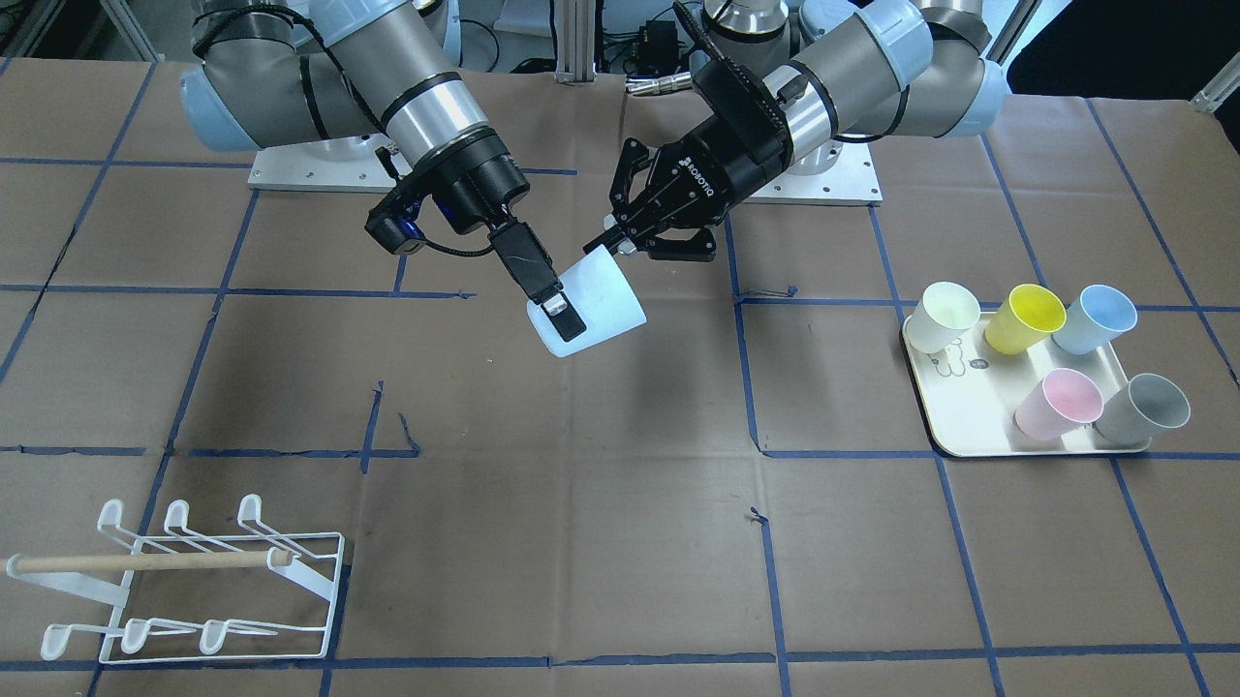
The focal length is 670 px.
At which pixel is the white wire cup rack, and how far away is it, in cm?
(259, 592), 75.2 cm
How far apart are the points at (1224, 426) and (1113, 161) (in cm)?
49.9
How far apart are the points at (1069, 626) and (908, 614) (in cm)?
18.8
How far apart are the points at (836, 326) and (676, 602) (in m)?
0.452
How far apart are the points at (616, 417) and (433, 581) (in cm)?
29.5
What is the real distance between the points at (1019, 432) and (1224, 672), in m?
0.327
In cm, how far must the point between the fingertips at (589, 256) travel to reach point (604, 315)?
6.3
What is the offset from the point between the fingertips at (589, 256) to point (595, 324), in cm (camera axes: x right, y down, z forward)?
0.6, 6.1, -2.8
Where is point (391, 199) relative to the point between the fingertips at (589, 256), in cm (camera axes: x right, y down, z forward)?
-15.5, -3.7, -5.3
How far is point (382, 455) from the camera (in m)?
0.840
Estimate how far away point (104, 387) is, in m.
0.870
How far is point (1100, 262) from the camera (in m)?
1.050
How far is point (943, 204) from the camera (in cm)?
109.6
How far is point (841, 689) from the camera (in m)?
0.736
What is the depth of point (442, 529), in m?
0.800
